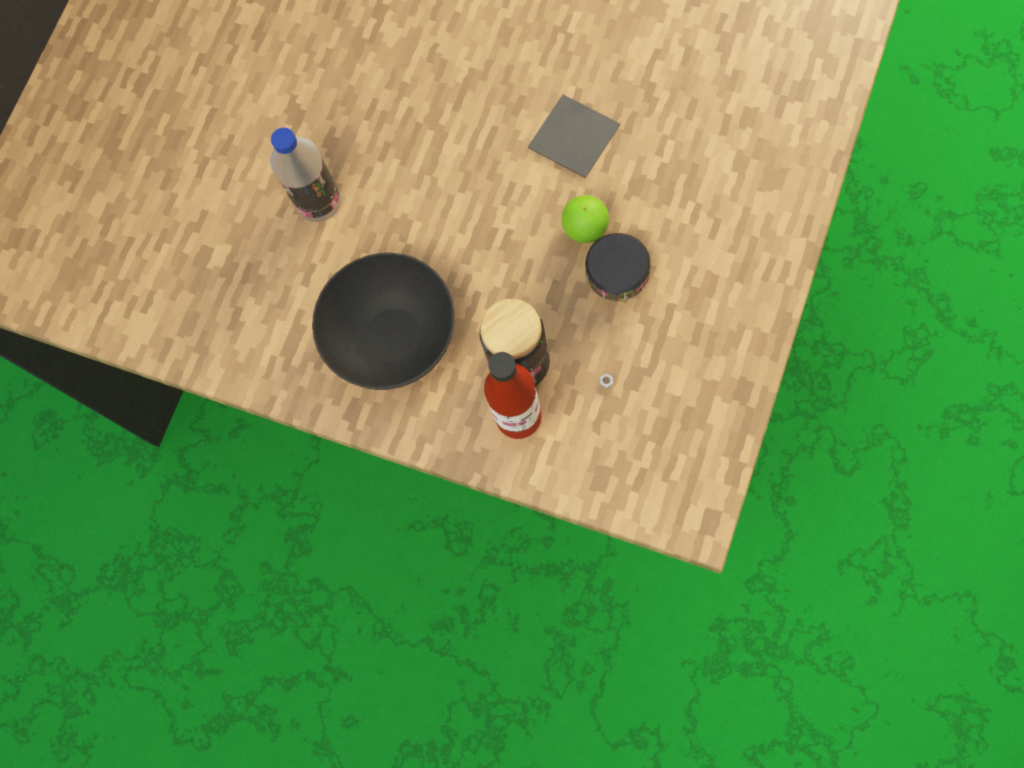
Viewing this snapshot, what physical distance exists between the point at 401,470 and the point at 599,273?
1.03m

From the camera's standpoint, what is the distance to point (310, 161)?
58.05 inches

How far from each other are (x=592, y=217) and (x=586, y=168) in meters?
0.11

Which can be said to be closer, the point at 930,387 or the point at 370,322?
the point at 370,322

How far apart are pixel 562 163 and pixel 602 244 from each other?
5.79 inches

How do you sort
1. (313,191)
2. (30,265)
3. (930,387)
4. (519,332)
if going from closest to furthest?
(519,332), (313,191), (30,265), (930,387)

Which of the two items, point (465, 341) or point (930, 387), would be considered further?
point (930, 387)

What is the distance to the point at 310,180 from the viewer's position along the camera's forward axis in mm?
1492

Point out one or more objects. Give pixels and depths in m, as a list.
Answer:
- jar [516, 336]: 1.377 m
- bottle [304, 176]: 1.479 m

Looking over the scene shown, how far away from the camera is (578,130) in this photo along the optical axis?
5.256ft

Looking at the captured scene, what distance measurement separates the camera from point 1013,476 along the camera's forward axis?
7.598ft

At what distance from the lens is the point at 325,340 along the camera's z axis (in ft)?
4.95

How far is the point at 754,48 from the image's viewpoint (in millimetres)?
1618

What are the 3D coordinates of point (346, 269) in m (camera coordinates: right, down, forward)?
(-0.215, -0.149, 1.512)

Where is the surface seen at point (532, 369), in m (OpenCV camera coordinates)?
(0.025, -0.018, 1.436)

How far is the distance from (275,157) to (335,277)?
16.8cm

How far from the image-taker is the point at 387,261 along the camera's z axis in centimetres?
152.1

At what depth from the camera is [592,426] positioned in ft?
4.89
